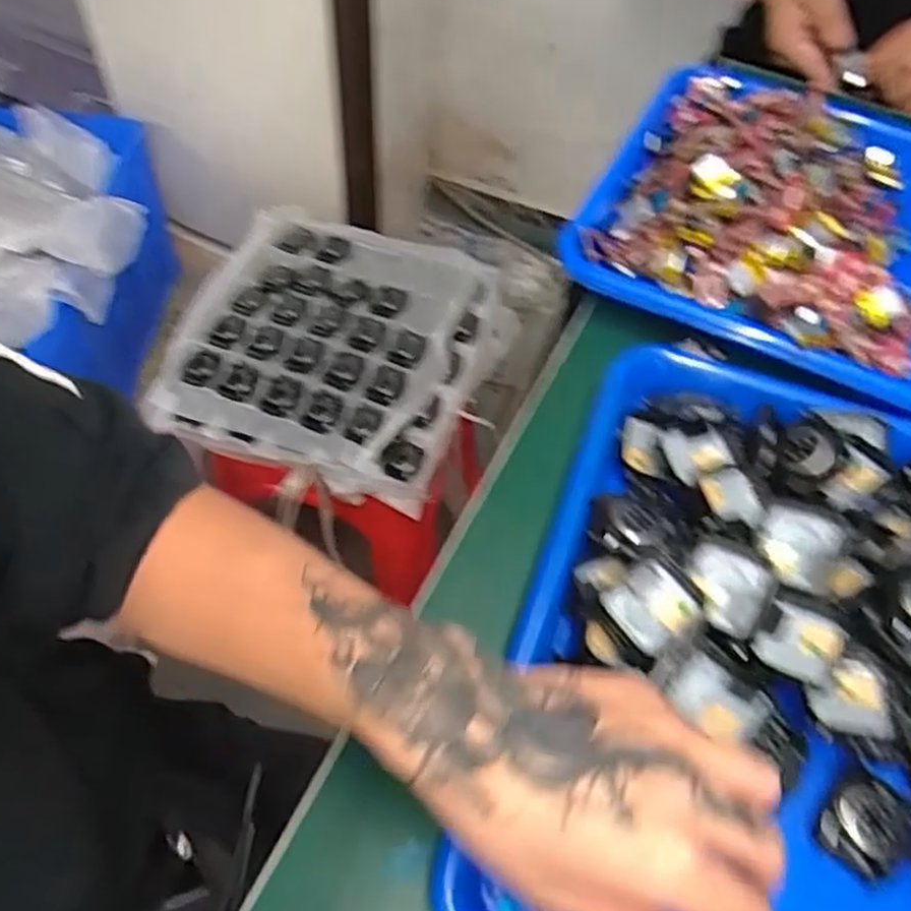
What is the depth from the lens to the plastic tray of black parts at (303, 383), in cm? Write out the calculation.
Edge pixels: (195, 296), (475, 397)
True span parallel to the image plane ≈ 34.1 cm
Span in pixels = sqrt((475 - 195)^2 + (397 - 296)^2) = 298 px
Focal length ≈ 760 px
Depth = focal length * true span / span in pixels = 760 * 34.1 / 298 = 87.0 cm
